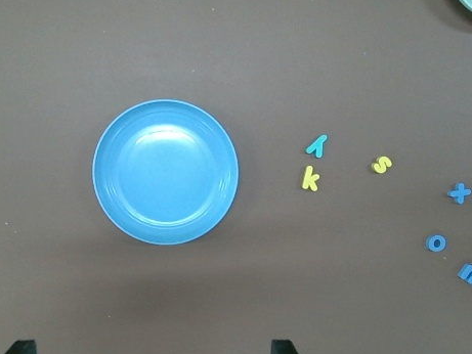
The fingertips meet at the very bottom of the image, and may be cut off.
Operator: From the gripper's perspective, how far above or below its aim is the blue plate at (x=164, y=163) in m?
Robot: Up: 0.077 m.
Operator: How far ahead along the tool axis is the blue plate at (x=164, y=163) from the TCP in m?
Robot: 0.399 m.
